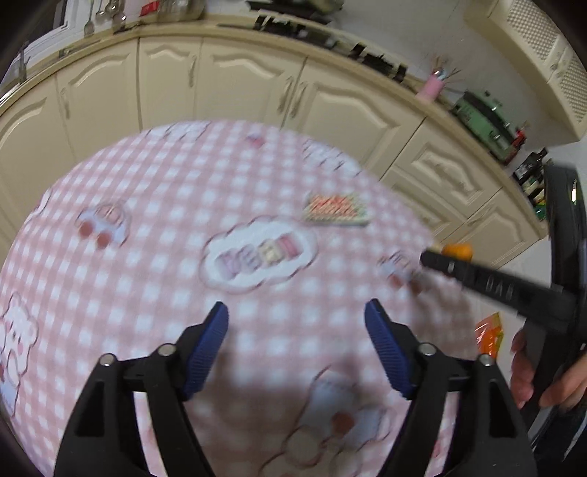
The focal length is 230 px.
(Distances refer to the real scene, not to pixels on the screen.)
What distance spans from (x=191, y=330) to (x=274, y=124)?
80.4cm

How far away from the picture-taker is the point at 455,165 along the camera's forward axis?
591 mm

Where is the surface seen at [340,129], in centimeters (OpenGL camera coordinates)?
(14.7, 38.4, -66.9)

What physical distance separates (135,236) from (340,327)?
18.0 cm

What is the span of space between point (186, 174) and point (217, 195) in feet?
0.145

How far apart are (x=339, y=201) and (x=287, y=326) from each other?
0.434ft

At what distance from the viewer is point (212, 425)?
0.337ft

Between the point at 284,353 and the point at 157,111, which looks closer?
the point at 284,353

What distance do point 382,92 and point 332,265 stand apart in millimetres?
615

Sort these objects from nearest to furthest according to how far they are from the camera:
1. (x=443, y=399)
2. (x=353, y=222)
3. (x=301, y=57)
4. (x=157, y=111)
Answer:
(x=443, y=399) → (x=353, y=222) → (x=301, y=57) → (x=157, y=111)

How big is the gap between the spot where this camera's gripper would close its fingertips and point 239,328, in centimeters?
4.6

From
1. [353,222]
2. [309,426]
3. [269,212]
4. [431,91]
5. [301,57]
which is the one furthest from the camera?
[431,91]

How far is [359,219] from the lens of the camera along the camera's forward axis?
0.225 meters

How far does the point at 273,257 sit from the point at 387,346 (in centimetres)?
11.7

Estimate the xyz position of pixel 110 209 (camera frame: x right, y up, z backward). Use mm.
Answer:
(-168, 33, -153)

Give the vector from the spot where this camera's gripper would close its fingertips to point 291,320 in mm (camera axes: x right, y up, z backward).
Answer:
(-3, -20, -28)

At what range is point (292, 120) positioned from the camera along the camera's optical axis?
27.60 inches

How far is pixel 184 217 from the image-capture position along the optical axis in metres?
0.174

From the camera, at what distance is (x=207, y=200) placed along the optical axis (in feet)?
0.622

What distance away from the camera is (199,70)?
1.984 feet

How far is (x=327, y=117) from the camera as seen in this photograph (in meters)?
0.650

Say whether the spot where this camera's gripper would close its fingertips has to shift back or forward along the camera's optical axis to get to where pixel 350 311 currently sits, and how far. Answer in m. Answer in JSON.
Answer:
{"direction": "forward", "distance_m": 0.045}

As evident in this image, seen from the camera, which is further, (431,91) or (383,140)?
(431,91)

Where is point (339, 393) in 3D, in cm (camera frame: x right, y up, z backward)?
(3.2, -10.8, -13.7)

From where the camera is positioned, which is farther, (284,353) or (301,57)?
(301,57)

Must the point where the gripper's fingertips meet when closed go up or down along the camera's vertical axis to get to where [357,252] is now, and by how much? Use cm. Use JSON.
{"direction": "up", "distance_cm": 2.8}

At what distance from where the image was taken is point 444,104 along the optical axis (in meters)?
0.771
